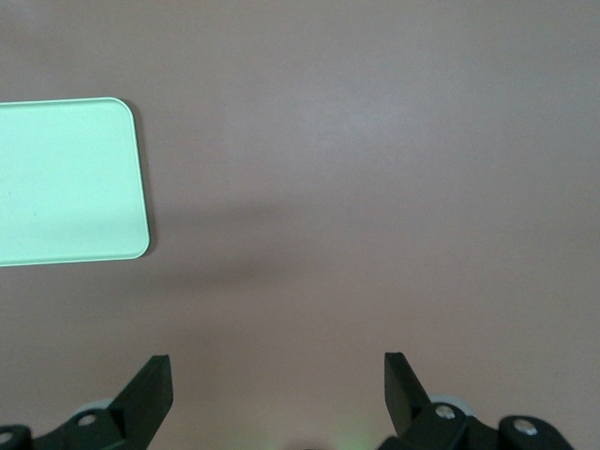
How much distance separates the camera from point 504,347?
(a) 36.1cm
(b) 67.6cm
(b) 67.6cm
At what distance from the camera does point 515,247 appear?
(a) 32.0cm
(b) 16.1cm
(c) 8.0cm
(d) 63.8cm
(d) 63.8cm
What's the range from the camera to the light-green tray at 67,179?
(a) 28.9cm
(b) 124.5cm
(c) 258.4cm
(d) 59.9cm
(d) 59.9cm
